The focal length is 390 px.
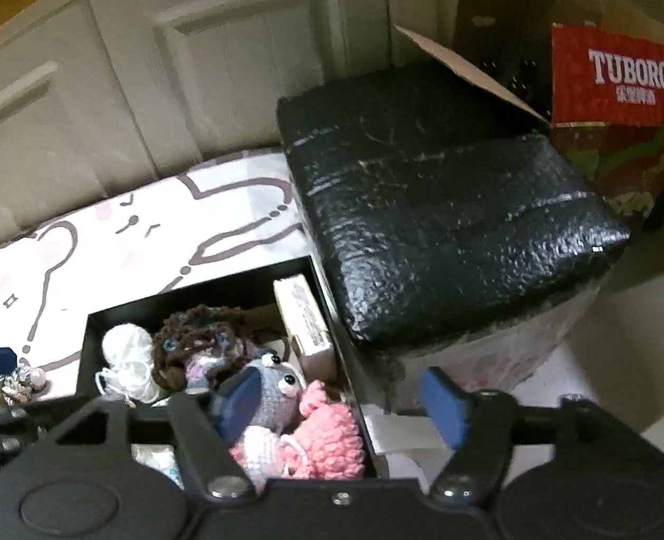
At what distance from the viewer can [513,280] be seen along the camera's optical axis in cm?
25.2

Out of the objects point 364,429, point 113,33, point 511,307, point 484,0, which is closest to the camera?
point 364,429

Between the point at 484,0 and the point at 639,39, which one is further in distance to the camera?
the point at 484,0

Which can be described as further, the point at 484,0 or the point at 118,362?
the point at 484,0

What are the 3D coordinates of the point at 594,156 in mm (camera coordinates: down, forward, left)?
(-133, 366, -302)

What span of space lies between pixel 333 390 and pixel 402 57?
17.01 inches

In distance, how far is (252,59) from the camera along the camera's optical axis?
1.417 ft

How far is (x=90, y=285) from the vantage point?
40.5cm

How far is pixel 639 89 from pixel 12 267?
88.2 cm

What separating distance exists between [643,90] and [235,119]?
0.52 metres

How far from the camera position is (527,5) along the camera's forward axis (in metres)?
0.41

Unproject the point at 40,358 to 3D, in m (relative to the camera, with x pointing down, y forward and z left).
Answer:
(0.096, 0.342, 0.328)

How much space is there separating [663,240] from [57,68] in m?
1.01

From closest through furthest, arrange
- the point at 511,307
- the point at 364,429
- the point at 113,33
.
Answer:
the point at 364,429 → the point at 511,307 → the point at 113,33

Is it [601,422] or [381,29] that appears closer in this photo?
[601,422]

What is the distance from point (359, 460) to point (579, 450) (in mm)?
169

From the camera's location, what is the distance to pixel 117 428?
69 millimetres

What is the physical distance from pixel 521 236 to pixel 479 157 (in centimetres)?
9.2

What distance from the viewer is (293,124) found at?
1.364 ft

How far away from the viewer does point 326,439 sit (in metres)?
0.21

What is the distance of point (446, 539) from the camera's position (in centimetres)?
4.3

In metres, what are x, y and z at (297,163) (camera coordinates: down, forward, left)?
(-0.104, 0.374, 0.034)

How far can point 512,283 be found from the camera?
9.87 inches
